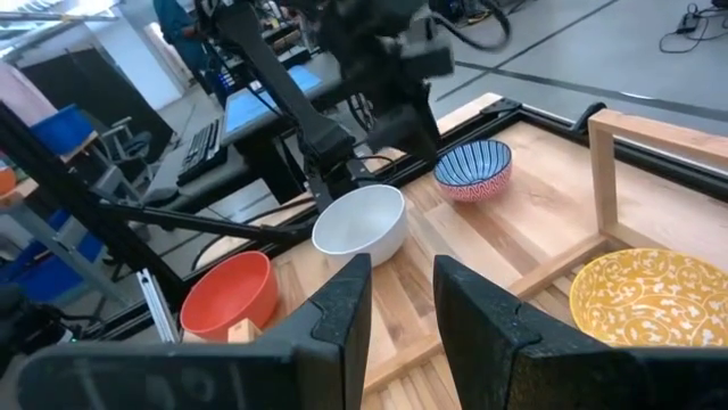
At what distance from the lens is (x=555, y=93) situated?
2.73 metres

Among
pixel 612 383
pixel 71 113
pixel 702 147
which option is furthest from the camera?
pixel 71 113

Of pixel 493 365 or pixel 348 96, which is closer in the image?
pixel 493 365

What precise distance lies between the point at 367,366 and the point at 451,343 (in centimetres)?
38.9

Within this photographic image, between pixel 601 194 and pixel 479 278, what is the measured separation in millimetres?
387

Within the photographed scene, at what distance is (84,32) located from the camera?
455.9 cm

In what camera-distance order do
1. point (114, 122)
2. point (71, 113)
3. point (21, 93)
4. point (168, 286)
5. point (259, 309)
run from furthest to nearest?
point (114, 122)
point (21, 93)
point (71, 113)
point (168, 286)
point (259, 309)

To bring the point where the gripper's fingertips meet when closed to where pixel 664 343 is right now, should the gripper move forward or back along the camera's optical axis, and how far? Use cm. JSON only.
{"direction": "forward", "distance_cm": 20.5}

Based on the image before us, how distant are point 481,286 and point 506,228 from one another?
47.6 centimetres

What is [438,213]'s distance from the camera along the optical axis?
61.1 cm

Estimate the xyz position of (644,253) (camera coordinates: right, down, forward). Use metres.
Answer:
(0.254, 0.042, 0.337)

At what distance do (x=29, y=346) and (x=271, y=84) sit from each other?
0.61m

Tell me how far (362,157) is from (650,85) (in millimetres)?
2446

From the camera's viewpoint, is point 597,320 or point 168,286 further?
point 168,286

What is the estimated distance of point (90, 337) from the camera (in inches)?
28.21

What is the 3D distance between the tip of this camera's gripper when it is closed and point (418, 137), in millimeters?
346

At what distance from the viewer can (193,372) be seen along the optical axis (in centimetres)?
3.4

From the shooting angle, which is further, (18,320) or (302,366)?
(18,320)

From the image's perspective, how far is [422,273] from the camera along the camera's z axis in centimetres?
52.3

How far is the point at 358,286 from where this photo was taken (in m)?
0.08

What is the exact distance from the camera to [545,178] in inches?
22.58

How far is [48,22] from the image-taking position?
4343 millimetres

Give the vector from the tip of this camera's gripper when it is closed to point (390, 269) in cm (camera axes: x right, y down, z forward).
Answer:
(2.2, 7.3, 44.5)

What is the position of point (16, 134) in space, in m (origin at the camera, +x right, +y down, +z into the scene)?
(-0.478, -0.099, 0.495)

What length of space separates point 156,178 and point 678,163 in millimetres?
1306

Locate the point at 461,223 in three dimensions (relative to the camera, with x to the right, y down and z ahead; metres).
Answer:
(0.142, 0.024, 0.571)

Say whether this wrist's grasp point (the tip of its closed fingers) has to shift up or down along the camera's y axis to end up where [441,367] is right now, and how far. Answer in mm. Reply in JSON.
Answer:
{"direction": "down", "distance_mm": 155}
